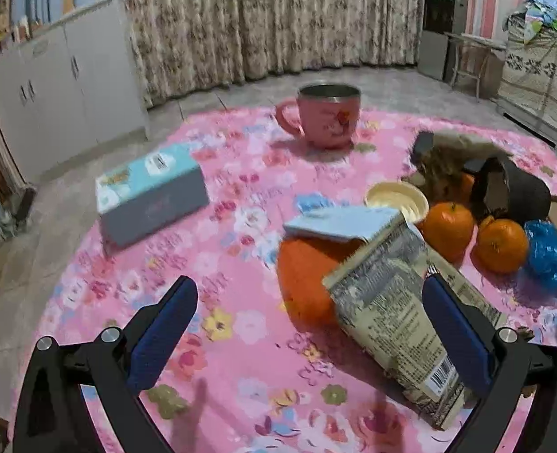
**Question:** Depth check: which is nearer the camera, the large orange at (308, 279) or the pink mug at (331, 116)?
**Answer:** the large orange

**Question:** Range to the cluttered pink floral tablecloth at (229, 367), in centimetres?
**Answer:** 15.7 centimetres

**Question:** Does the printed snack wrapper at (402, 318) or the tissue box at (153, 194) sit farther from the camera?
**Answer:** the tissue box

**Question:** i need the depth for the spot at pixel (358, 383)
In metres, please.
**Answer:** 0.141 metres

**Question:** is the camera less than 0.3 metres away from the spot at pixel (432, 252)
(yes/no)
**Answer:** yes

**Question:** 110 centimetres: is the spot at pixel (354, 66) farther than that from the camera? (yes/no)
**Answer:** yes

